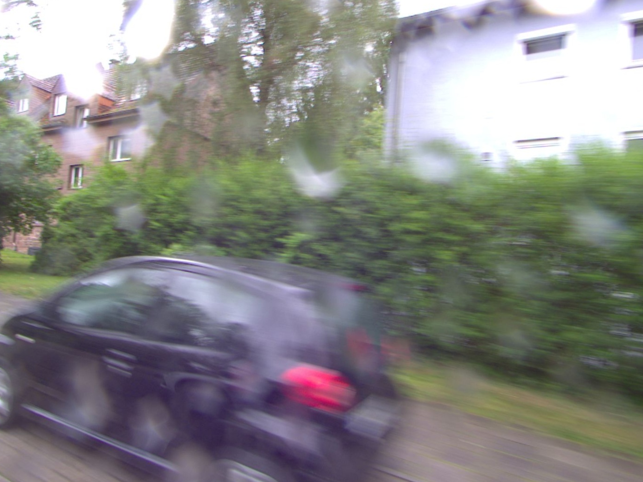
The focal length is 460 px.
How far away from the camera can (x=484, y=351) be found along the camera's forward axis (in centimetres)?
672

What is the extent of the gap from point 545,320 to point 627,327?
2.76ft

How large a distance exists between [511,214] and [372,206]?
198 centimetres

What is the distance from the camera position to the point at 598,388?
20.8 feet

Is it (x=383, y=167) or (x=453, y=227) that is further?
(x=383, y=167)

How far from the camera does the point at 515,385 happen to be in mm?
6573

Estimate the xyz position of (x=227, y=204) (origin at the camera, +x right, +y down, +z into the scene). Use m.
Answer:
(-1.76, -0.65, 8.45)

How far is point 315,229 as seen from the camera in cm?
801

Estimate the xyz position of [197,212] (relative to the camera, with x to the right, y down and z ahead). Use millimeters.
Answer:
(-2444, -549, 8900)

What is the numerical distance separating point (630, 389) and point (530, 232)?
7.26ft

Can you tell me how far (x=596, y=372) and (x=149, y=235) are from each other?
8.26 metres

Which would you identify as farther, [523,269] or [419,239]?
[523,269]

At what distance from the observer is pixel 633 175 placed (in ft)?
19.7

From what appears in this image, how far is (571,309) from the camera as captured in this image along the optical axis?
631 cm

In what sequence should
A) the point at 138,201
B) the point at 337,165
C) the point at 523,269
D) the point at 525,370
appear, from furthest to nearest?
the point at 138,201 → the point at 337,165 → the point at 523,269 → the point at 525,370

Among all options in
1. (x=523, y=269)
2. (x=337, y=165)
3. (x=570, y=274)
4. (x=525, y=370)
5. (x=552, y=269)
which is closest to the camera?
(x=570, y=274)

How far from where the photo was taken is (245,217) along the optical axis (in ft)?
26.2

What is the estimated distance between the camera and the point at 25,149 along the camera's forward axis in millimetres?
12598

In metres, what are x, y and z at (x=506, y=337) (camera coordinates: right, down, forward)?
(2.51, 1.27, 6.45)

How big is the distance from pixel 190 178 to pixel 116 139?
450 inches

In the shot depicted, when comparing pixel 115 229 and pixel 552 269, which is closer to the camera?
pixel 552 269

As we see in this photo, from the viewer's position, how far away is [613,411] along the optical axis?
19.3 feet

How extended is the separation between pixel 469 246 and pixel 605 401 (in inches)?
100
